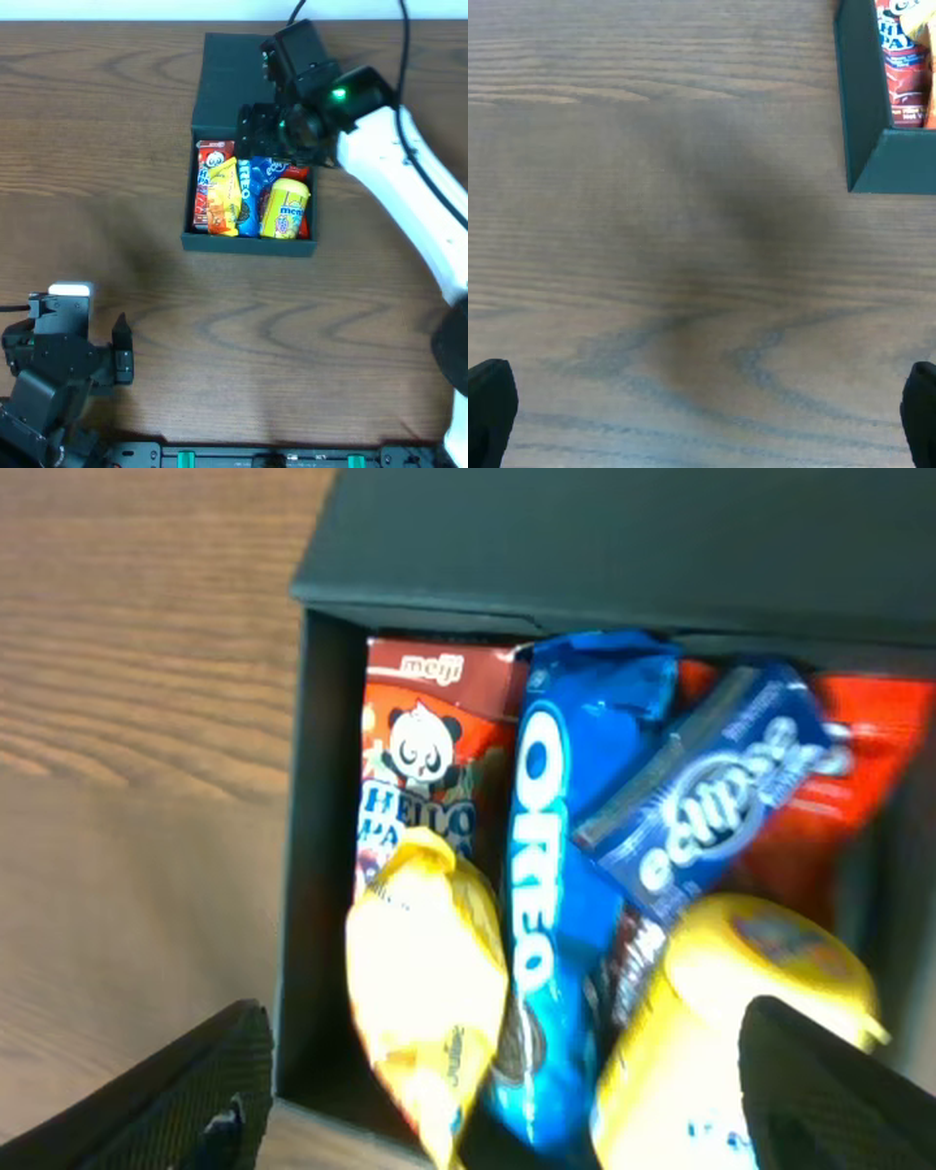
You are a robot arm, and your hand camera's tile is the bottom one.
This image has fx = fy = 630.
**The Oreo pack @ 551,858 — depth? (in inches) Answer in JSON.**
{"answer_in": 7.5}

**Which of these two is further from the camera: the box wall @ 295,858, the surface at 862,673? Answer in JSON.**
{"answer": "box wall @ 295,858"}

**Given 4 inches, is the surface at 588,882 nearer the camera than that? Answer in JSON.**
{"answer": false}

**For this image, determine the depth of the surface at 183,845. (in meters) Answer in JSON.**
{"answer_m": 0.341}

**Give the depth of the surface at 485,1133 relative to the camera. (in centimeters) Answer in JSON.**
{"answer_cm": 21.9}

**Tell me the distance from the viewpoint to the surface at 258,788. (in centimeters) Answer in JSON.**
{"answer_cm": 31.8}

